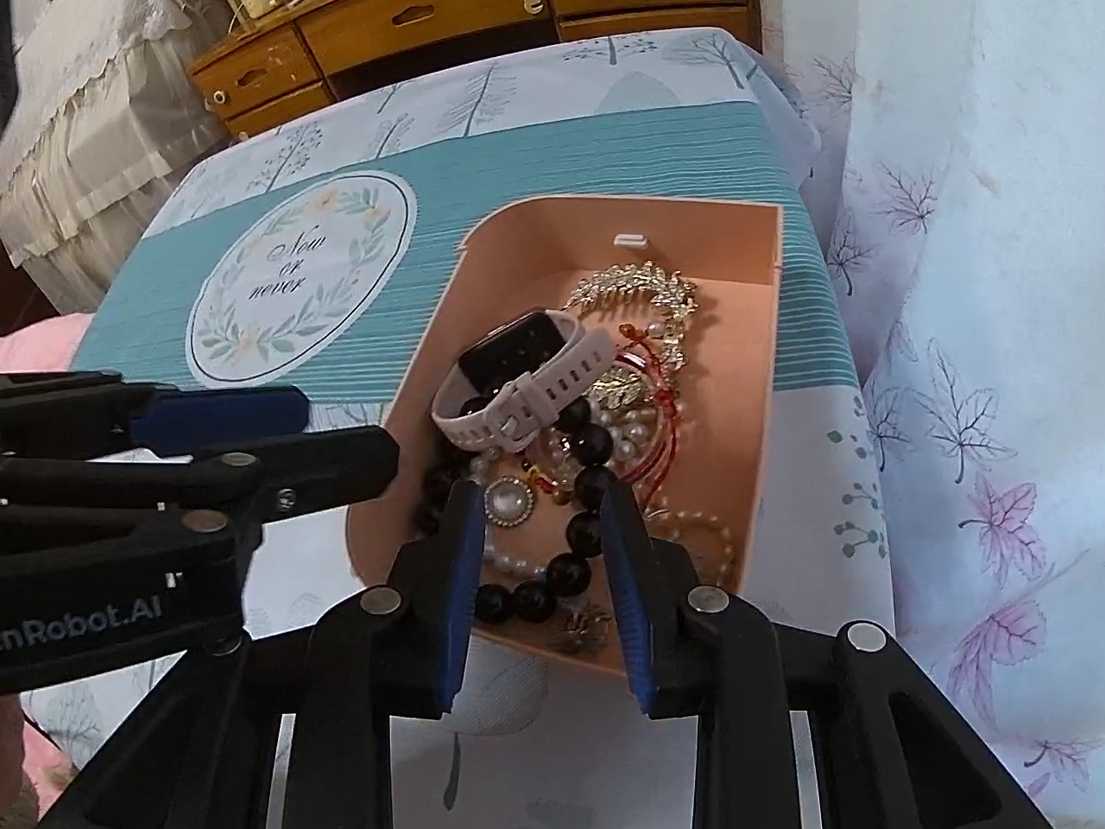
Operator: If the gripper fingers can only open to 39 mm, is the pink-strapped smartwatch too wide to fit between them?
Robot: Yes
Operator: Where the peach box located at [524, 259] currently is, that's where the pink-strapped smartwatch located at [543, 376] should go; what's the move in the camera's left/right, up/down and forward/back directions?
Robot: Left: 9 mm; up: 55 mm; forward: 76 mm
